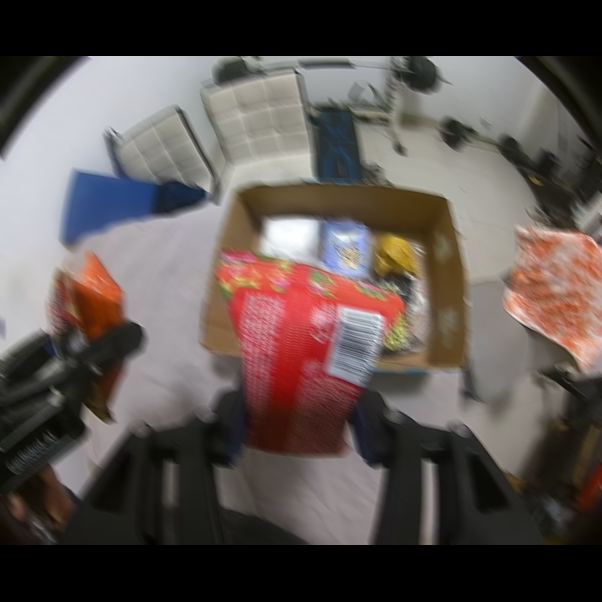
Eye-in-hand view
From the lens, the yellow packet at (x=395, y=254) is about 31.5 cm away.
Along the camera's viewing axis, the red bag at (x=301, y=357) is 8.3 cm out.
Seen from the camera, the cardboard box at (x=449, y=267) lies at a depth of 28.5 cm.
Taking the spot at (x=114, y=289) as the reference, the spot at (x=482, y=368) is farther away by 46.6 cm.
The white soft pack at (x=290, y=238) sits 34.1 cm from the camera.
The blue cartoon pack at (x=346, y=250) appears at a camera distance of 36.5 cm.
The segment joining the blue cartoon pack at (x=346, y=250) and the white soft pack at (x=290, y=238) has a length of 9.2 cm.
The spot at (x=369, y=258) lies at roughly 37.5 cm from the camera.
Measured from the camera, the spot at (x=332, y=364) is 8.3 cm away.
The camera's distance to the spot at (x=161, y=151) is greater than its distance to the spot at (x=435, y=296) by 36.9 cm.
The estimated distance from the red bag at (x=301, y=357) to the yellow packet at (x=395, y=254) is 28.9 cm.
